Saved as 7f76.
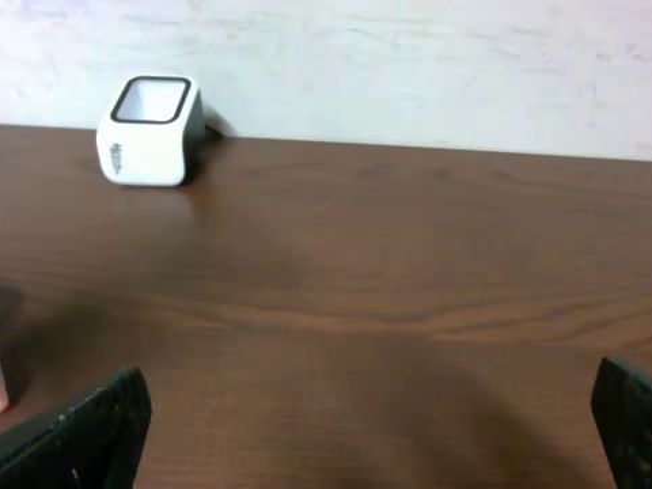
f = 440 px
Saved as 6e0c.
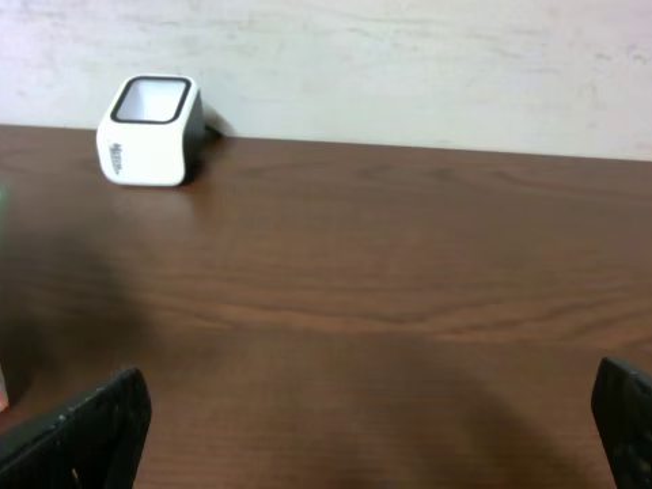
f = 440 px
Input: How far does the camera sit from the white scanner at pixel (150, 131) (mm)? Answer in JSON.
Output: {"answer_mm": 452}
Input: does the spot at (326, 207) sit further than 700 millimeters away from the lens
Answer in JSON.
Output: {"answer": false}
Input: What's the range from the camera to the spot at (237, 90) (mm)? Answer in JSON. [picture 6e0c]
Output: {"answer_mm": 561}
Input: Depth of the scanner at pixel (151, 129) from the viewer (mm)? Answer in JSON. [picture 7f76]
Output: {"answer_mm": 452}
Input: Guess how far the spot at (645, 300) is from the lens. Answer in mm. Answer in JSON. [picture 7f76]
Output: {"answer_mm": 330}
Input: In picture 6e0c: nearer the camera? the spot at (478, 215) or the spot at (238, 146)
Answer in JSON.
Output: {"answer": "spot at (478, 215)"}
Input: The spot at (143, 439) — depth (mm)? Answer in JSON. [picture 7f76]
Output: {"answer_mm": 95}
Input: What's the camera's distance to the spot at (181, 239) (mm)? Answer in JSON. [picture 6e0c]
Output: {"answer_mm": 407}
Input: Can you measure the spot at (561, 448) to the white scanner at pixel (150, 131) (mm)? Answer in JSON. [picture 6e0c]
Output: {"answer_mm": 439}
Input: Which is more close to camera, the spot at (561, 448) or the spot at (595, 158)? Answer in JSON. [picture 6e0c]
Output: {"answer": "spot at (561, 448)"}
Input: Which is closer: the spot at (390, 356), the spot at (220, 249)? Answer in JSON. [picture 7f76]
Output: {"answer": "spot at (390, 356)"}
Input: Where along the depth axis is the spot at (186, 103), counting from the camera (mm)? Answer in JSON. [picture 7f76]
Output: {"answer_mm": 481}
